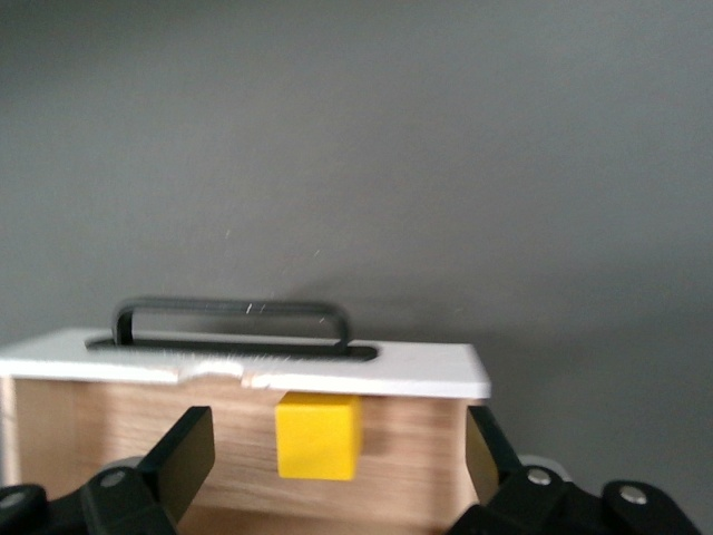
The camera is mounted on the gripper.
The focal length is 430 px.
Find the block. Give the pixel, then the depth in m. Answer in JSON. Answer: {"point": [320, 436], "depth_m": 0.270}
